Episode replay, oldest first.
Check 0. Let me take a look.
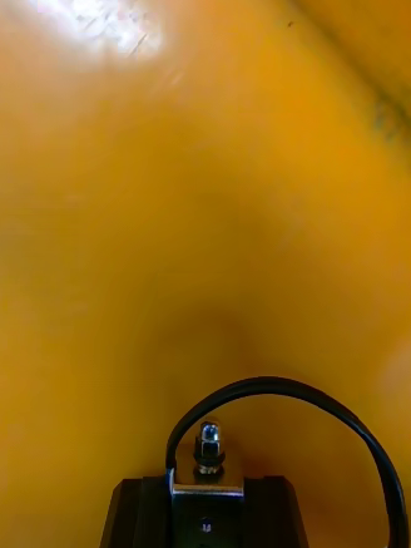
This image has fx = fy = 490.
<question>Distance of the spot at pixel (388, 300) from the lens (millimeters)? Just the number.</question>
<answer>106</answer>
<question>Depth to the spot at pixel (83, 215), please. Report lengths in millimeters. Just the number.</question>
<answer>92</answer>
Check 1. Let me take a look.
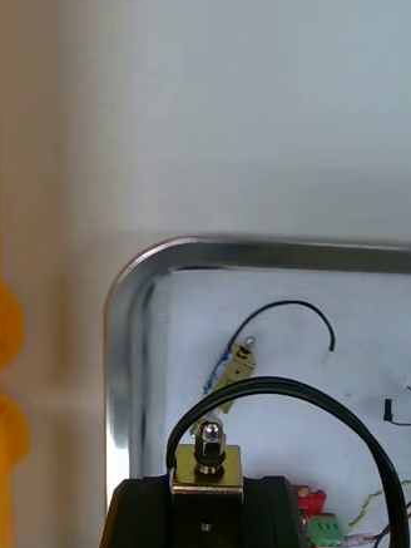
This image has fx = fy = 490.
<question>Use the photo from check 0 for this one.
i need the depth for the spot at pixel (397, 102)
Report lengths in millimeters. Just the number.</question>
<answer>93</answer>
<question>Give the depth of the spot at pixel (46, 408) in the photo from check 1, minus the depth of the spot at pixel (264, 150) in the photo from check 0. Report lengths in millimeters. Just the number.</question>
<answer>163</answer>
